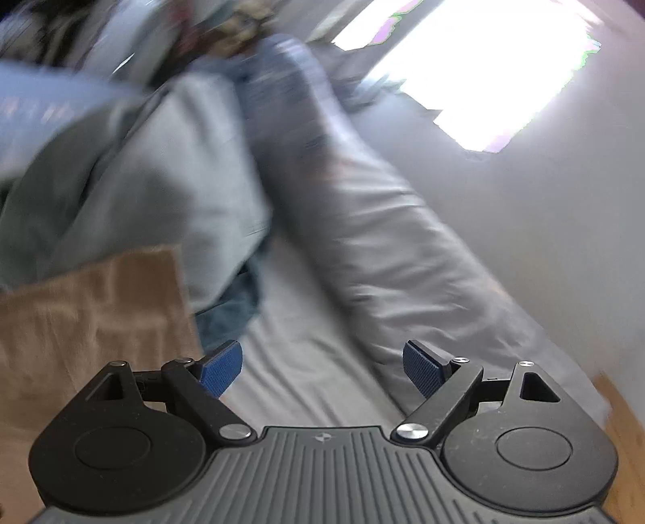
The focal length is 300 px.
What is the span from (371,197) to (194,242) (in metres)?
0.440

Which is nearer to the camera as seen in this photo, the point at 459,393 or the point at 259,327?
the point at 459,393

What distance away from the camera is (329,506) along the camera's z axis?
37mm

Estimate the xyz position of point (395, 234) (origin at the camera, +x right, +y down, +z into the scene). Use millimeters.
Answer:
(156, -82, 623)

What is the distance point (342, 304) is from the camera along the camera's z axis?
53.0 centimetres

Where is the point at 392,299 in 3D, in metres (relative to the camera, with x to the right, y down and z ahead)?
(0.131, 0.048, 0.547)

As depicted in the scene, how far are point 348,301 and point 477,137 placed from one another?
3.131ft

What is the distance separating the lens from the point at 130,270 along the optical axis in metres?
0.200

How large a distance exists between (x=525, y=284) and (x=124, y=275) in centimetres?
119.8

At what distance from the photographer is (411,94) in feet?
3.545

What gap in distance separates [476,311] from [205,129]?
2.072 feet

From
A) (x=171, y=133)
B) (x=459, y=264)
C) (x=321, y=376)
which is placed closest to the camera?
(x=171, y=133)

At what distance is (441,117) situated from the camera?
1056mm

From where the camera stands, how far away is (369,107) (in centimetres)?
107.6

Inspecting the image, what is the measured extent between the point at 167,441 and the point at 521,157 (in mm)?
1245

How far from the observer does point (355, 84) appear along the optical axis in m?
0.950

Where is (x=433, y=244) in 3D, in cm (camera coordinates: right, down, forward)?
(26.0, -6.6, 67.2)

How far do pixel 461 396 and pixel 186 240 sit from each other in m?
0.234

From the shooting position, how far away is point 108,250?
7.43 inches

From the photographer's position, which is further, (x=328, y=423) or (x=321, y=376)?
(x=321, y=376)

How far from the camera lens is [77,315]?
160mm

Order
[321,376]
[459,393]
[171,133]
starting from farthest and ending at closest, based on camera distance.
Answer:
[321,376] → [171,133] → [459,393]

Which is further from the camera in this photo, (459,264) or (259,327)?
(459,264)
